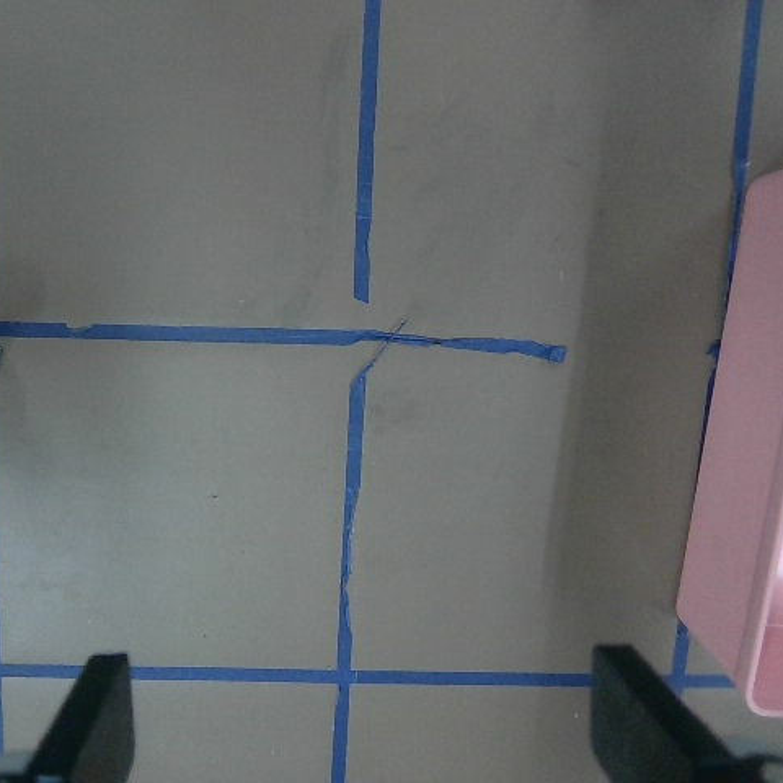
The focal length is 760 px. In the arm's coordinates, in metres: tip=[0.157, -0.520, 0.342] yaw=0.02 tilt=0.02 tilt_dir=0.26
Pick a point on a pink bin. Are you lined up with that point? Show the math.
Pink bin: pixel (747, 602)
Going straight down, the gripper lands at: (311, 432)
Gap right in the picture ≈ 0.246 m
Gap up in the picture ≈ -0.093 m
Picture right, in the arm's axes = (cos(yaw), sin(yaw)) = (cos(0.02), sin(0.02)) = (1.000, 0.020)
Picture up, in the arm's axes = (-sin(yaw), cos(yaw)) = (-0.020, 1.000)
Move = gap right × picture right + gap up × picture up = 0.246 × (1.000, 0.020) + (-0.093) × (-0.020, 1.000) = (0.248, -0.088) m
Goal = tip + move = (0.157, -0.520) + (0.248, -0.088) = (0.405, -0.608) m
Length of the move = √(0.248² + (-0.088)²) = 0.263 m
Lined up (within 0.02 m)? 0.263 ≥ 0.02, so no
